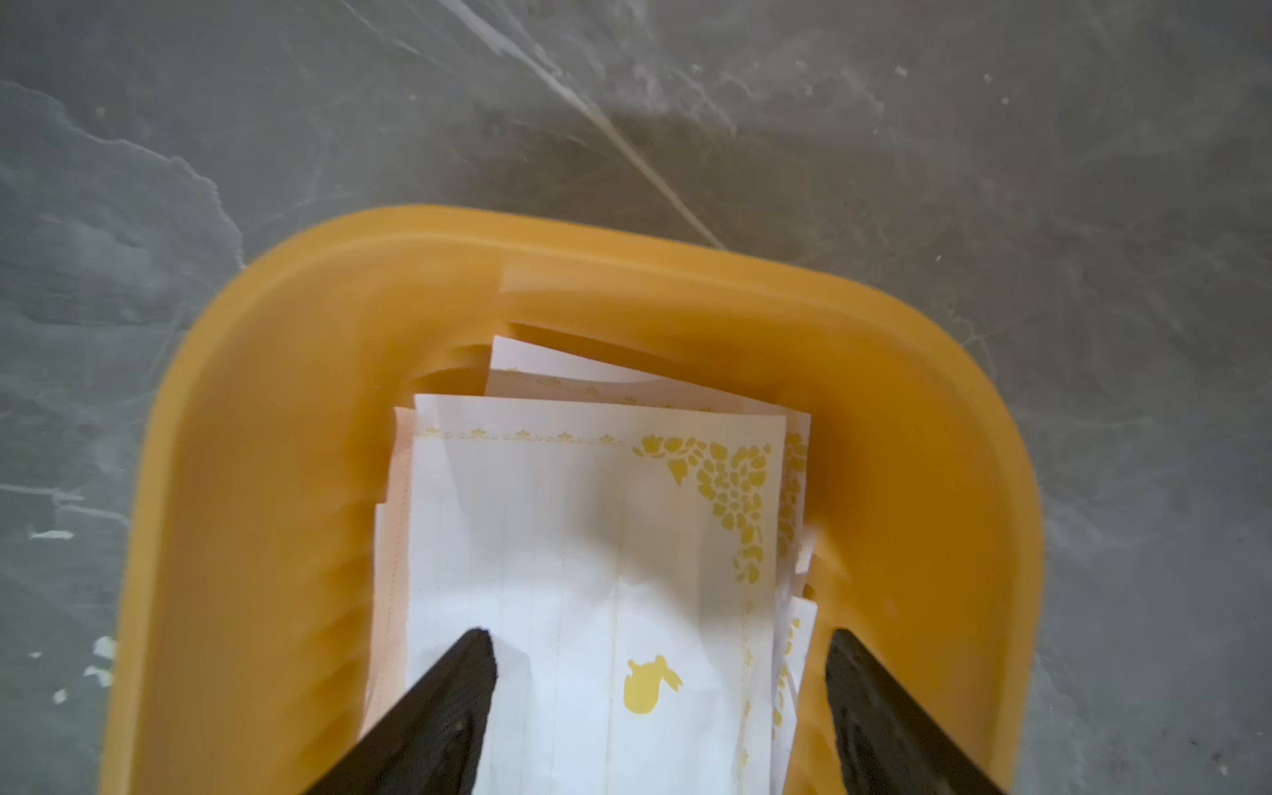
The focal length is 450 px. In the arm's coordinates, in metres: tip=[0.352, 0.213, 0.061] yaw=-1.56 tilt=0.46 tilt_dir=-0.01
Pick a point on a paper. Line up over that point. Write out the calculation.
Paper: pixel (593, 534)
Where the gripper would land: (652, 609)
Error right in the image ≈ -0.015 m
Error up in the image ≈ 0.018 m
Image right, in the arm's axes = (cos(yaw), sin(yaw)) = (cos(-1.56), sin(-1.56)) = (0.011, -1.000)
Image up, in the arm's axes = (-sin(yaw), cos(yaw)) = (1.000, 0.011)
Move = error right × image right + error up × image up = -0.015 × (0.011, -1.000) + 0.018 × (1.000, 0.011) = (0.018, 0.015) m
Goal = tip + move = (0.352, 0.213) + (0.018, 0.015) = (0.370, 0.228) m
Distance to move = √(0.018² + 0.015²) = 0.023 m
Lined up before the move (within 0.02 m)? 0.023 ≥ 0.02, so no
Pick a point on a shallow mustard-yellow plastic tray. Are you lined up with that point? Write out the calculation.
Shallow mustard-yellow plastic tray: pixel (240, 451)
Where the gripper would land: (652, 609)
Error right in the image ≈ -0.087 m
Error up in the image ≈ 0.040 m
Image right, in the arm's axes = (cos(yaw), sin(yaw)) = (cos(-1.56), sin(-1.56)) = (0.011, -1.000)
Image up, in the arm's axes = (-sin(yaw), cos(yaw)) = (1.000, 0.011)
Move = error right × image right + error up × image up = -0.087 × (0.011, -1.000) + 0.040 × (1.000, 0.011) = (0.039, 0.087) m
Goal = tip + move = (0.352, 0.213) + (0.039, 0.087) = (0.391, 0.300) m
Distance to move = √(0.039² + 0.087²) = 0.095 m
Lined up (within 0.02 m)? 0.095 ≥ 0.02, so no
